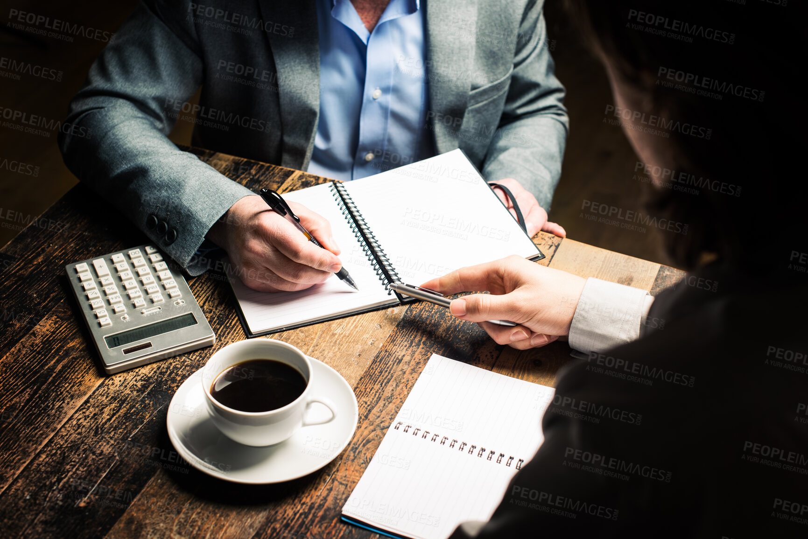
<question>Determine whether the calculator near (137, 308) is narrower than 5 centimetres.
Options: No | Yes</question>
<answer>No</answer>
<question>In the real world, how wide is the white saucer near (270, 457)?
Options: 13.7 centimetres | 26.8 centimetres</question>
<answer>13.7 centimetres</answer>
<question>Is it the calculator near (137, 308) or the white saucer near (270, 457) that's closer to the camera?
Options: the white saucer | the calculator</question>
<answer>the white saucer</answer>
